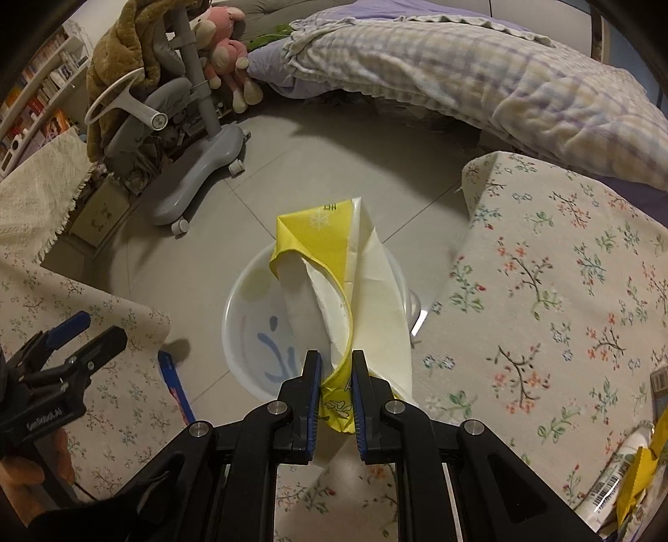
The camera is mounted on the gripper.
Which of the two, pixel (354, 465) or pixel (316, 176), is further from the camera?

Pixel (316, 176)

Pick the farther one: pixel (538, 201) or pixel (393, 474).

Pixel (538, 201)

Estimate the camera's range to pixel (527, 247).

18 cm

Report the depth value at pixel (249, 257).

68 cm

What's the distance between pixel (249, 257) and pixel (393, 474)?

64 cm

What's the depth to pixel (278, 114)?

107 cm

